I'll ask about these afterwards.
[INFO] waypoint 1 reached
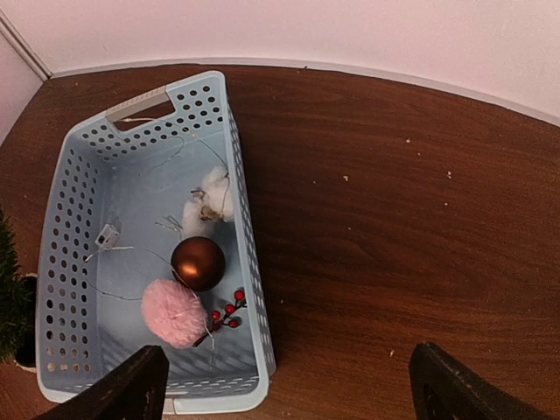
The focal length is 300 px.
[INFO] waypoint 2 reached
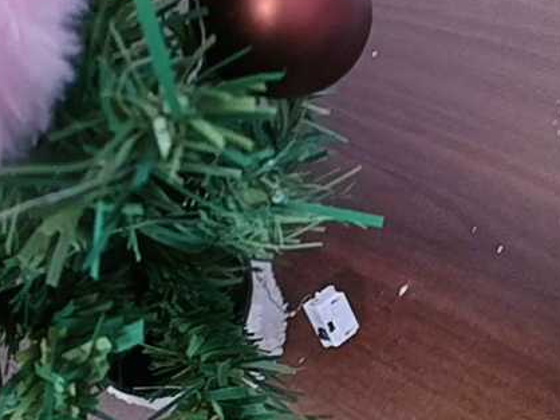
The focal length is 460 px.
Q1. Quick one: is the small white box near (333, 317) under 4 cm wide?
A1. Yes

